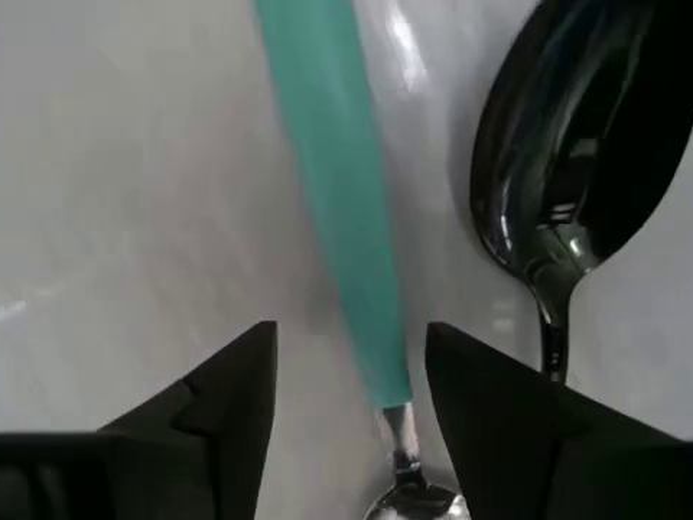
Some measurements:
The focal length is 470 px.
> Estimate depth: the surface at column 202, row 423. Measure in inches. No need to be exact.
About 2 in
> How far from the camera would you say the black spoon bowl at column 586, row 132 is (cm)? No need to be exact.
About 10 cm
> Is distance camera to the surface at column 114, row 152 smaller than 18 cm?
Yes
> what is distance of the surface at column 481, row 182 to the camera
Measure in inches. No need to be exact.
About 4 in
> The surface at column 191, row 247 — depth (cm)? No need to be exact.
About 11 cm
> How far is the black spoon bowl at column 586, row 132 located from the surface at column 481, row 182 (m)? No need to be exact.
About 0.02 m
